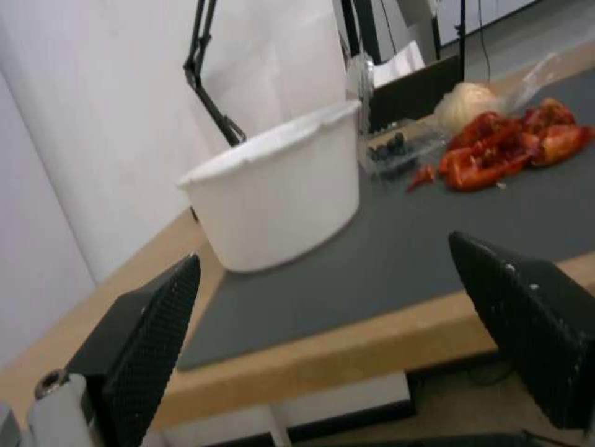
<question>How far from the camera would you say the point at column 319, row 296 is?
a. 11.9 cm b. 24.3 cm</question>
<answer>b</answer>
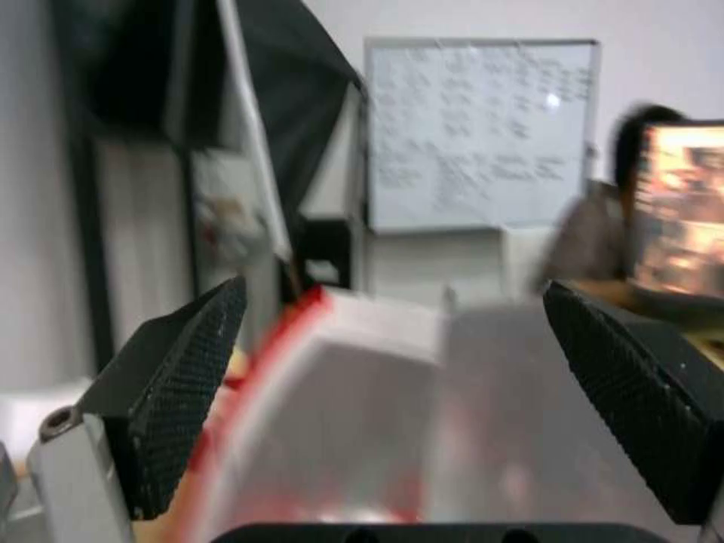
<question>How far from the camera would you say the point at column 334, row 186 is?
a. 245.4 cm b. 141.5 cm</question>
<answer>a</answer>
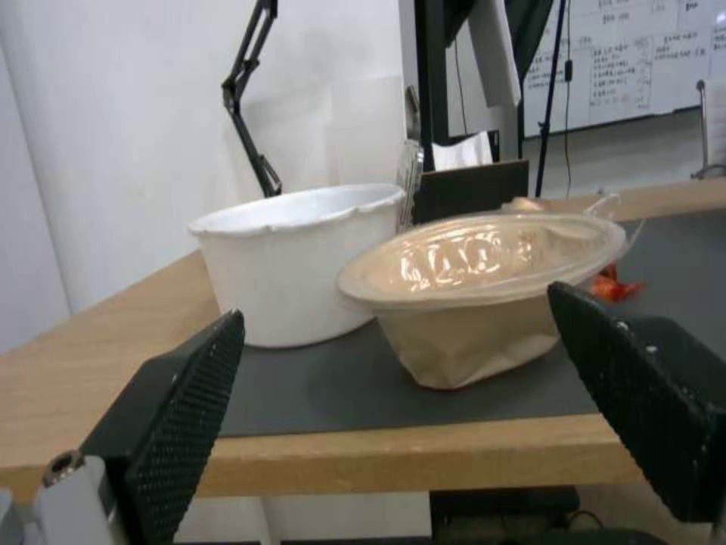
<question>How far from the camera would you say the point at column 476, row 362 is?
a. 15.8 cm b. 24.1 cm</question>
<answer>b</answer>
